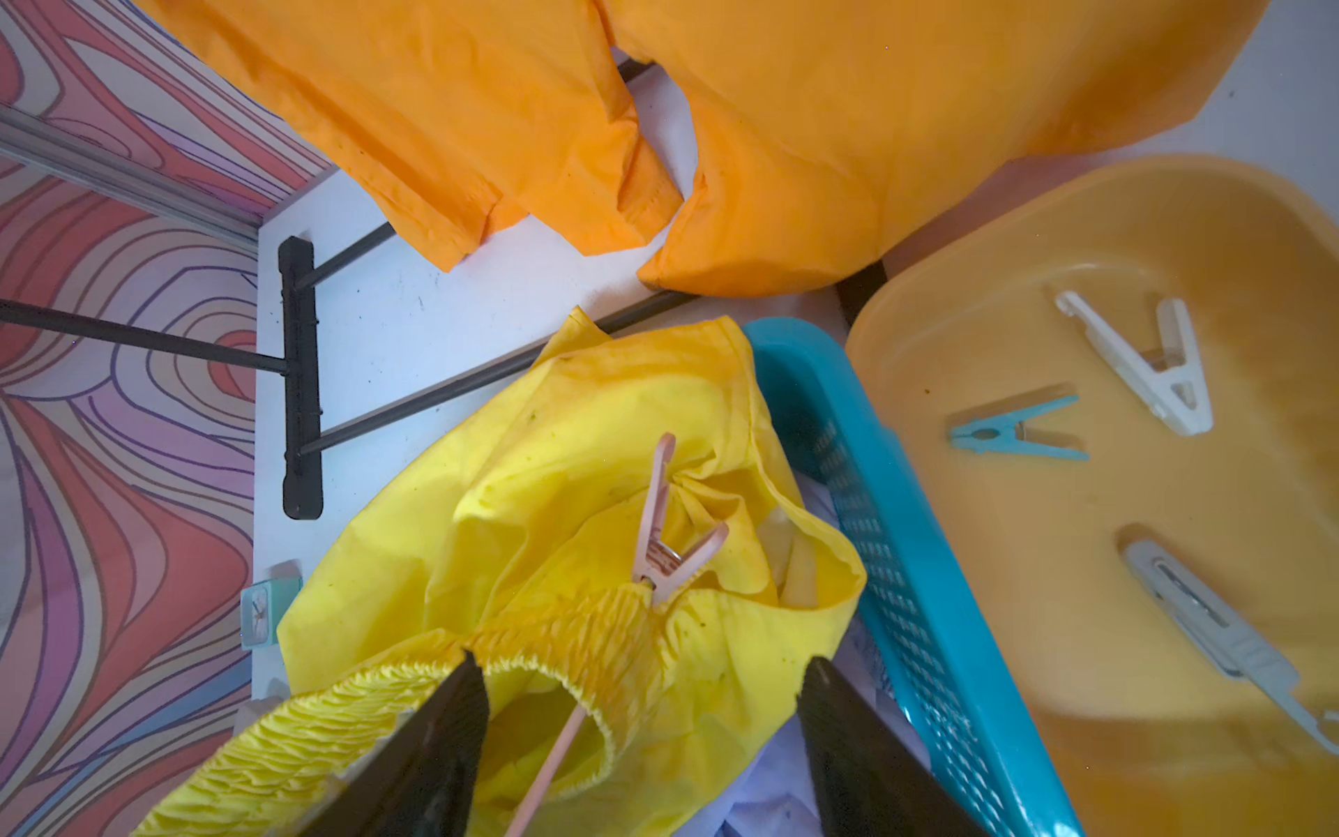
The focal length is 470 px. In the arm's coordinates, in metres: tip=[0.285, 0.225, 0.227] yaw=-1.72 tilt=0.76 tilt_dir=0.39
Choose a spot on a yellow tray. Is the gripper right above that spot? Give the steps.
Yellow tray: at (1178, 754)
Going straight down, the gripper lands at: (748, 610)
Gap right in the picture ≈ 0.154 m
Gap up in the picture ≈ -0.065 m
Picture right, in the arm's axes = (cos(yaw), sin(yaw)) = (cos(-1.72), sin(-1.72)) = (-0.149, -0.989)
Picture up, in the arm's axes = (-sin(yaw), cos(yaw)) = (0.989, -0.149)
Move = gap right × picture right + gap up × picture up = 0.154 × (-0.149, -0.989) + (-0.065) × (0.989, -0.149) = (-0.087, -0.143) m
Target = tip + move = (0.285, 0.225) + (-0.087, -0.143) = (0.198, 0.082) m
Distance to move = √((-0.087)² + (-0.143)²) = 0.167 m
Lined up (within 0.02 m)? 0.167 ≥ 0.02, so no
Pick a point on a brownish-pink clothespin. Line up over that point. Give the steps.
Brownish-pink clothespin: at (662, 568)
Going straight down, the gripper lands at: (748, 610)
Gap right in the picture ≈ -0.028 m
Gap up in the picture ≈ 0.013 m
Picture right, in the arm's axes = (cos(yaw), sin(yaw)) = (cos(-1.72), sin(-1.72)) = (-0.149, -0.989)
Picture up, in the arm's axes = (-sin(yaw), cos(yaw)) = (0.989, -0.149)
Move = gap right × picture right + gap up × picture up = -0.028 × (-0.149, -0.989) + 0.013 × (0.989, -0.149) = (0.017, 0.026) m
Target = tip + move = (0.285, 0.225) + (0.017, 0.026) = (0.302, 0.251) m
Distance to move = √(0.017² + 0.026²) = 0.031 m
Lined up already (within 0.02 m)? 0.031 ≥ 0.02, so no
